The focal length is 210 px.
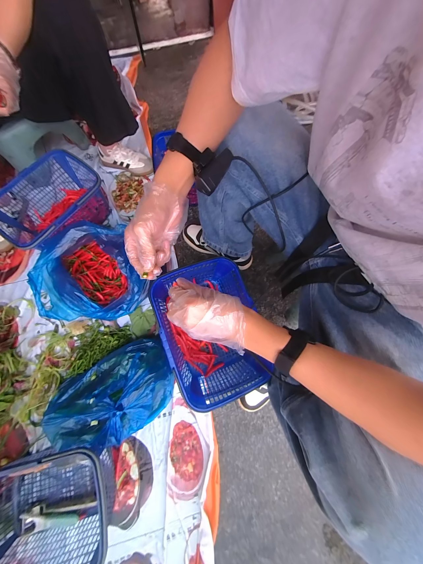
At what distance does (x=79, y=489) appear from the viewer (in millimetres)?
559

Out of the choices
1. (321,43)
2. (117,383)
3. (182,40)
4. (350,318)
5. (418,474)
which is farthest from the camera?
(182,40)

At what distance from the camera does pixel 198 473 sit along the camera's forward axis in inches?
23.33

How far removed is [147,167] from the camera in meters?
0.839

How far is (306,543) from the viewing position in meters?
0.568

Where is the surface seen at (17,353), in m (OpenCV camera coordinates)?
(-0.610, 0.225, 0.652)

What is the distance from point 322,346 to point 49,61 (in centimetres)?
84.6

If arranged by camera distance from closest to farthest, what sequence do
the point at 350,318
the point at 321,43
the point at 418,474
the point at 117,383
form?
the point at 321,43
the point at 418,474
the point at 350,318
the point at 117,383

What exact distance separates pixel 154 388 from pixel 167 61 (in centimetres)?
155.5

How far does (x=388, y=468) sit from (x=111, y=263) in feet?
2.545

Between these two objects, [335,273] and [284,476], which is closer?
[335,273]

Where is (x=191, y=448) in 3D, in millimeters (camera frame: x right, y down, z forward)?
(-60, 498, 619)

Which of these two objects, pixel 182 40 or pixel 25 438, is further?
pixel 182 40

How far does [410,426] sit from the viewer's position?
8.30 inches

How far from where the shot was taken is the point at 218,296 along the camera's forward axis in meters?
0.327

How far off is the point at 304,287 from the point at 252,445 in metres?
0.533

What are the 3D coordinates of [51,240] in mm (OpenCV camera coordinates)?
(-477, -124, 620)

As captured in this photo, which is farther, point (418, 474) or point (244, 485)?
point (244, 485)

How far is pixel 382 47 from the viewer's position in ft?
0.517

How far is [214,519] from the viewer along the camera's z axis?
0.556 m

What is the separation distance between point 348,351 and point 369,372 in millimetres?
74

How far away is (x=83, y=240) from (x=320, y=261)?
0.648 metres

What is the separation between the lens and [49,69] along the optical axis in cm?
50.8
